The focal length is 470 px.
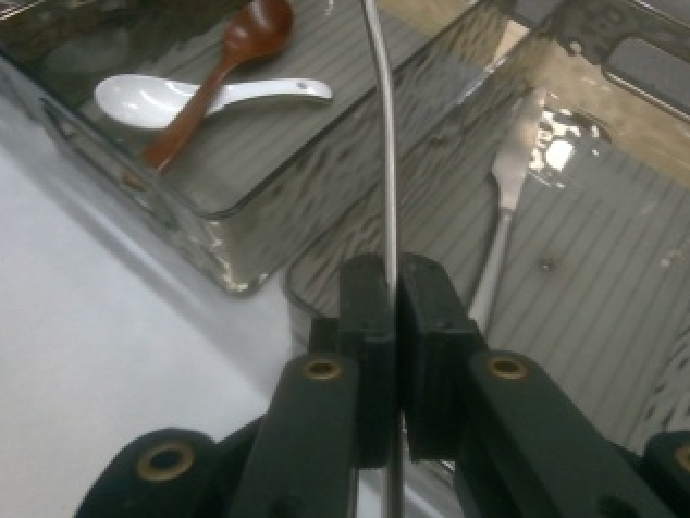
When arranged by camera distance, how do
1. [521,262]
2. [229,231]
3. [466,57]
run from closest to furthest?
[229,231], [521,262], [466,57]

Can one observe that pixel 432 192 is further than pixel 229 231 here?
Yes

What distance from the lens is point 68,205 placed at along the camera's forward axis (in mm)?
254

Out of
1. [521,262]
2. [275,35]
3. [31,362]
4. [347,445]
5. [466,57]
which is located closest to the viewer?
[347,445]

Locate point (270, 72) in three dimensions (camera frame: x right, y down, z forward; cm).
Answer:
(-4.9, -12.3, 31.1)

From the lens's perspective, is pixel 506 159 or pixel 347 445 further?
pixel 506 159

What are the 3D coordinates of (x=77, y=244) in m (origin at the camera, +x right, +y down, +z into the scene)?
(-0.138, -0.007, 0.243)

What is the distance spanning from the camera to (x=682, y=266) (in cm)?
26.8

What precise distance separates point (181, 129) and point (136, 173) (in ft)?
0.268

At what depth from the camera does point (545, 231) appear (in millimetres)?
270

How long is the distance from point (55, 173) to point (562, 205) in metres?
0.292

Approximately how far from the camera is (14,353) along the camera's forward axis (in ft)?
0.704

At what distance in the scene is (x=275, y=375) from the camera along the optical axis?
0.722ft

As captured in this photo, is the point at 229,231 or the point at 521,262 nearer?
the point at 229,231

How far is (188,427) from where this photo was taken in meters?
0.206

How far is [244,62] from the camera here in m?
0.306

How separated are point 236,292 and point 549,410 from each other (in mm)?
187

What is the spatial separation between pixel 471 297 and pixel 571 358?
57 millimetres

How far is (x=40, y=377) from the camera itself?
8.30 inches

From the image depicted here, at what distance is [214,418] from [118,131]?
164 millimetres

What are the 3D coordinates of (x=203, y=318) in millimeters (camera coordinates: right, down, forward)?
(-69, 29, 230)

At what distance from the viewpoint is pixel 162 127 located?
0.260m
